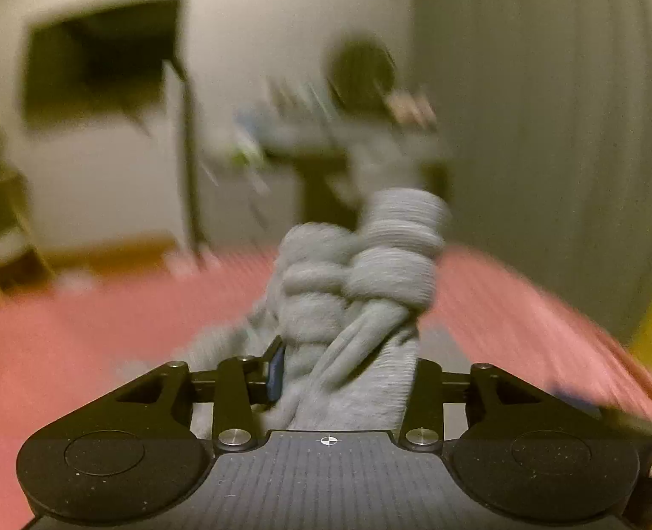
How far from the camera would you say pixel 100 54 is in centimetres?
108.0

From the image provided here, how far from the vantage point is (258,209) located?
1.442 m

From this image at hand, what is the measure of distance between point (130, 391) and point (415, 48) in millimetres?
2034

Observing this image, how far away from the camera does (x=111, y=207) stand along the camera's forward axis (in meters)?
1.558

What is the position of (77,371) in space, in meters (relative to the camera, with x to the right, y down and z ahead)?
(-0.318, 0.135, 0.295)

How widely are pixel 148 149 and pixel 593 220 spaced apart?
212.8 cm

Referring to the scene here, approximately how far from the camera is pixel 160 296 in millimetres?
465

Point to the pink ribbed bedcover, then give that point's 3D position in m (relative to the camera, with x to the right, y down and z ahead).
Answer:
(92, 327), at (-0.346, 0.092, 0.372)

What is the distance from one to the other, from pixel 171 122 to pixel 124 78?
1.300 ft

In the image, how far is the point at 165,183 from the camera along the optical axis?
1622 millimetres

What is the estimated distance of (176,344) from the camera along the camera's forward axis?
377mm

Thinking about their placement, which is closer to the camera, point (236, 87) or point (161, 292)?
point (161, 292)

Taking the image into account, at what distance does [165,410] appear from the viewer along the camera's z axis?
66 mm

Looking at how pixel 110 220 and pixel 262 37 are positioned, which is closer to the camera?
pixel 262 37

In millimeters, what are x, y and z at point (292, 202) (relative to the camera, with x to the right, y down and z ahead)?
(-158, -297, 1480)

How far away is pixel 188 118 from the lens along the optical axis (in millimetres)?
1312

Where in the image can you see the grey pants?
[361,285]

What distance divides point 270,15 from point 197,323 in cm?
167.0
